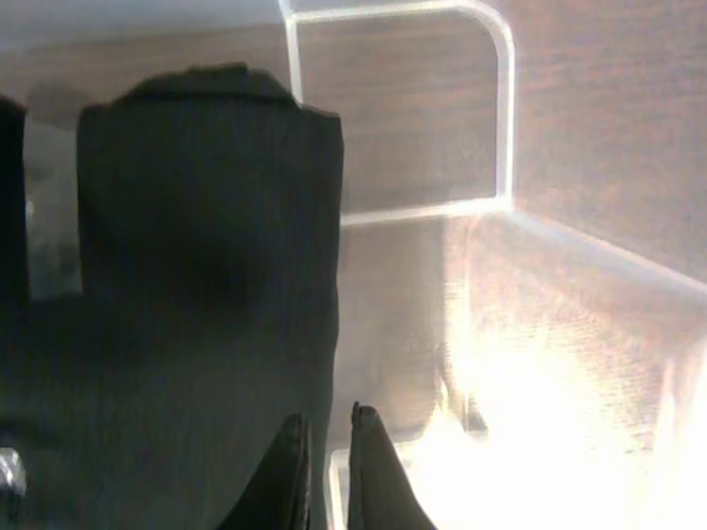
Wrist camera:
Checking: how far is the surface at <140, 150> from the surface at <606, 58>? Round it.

~17 cm

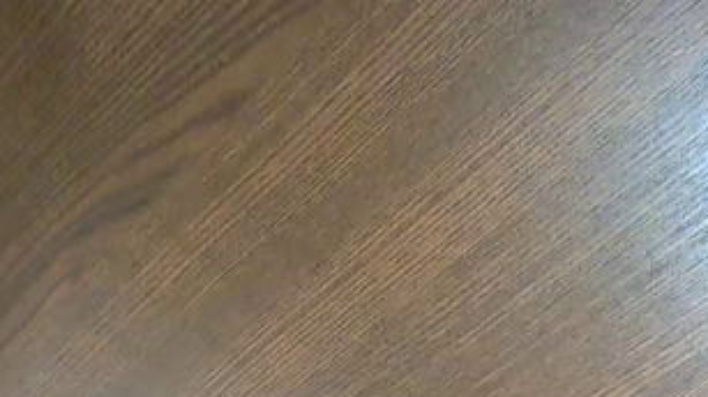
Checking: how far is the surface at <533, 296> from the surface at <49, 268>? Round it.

~19 cm

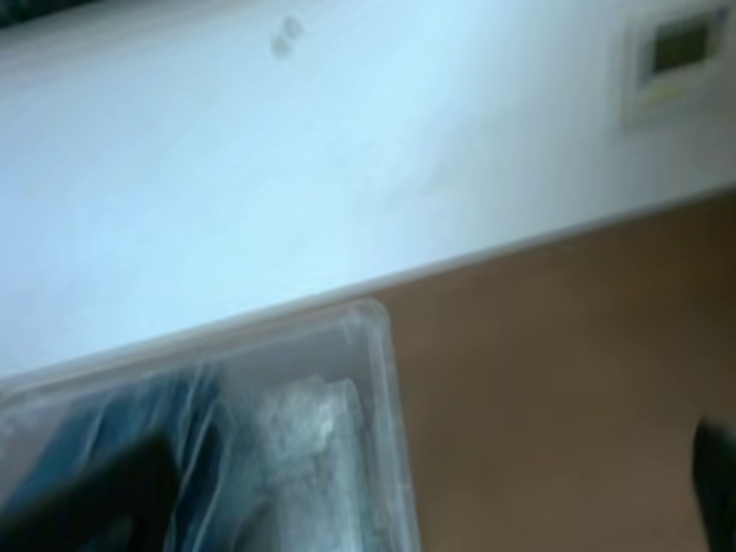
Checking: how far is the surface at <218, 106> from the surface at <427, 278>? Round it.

~33 cm

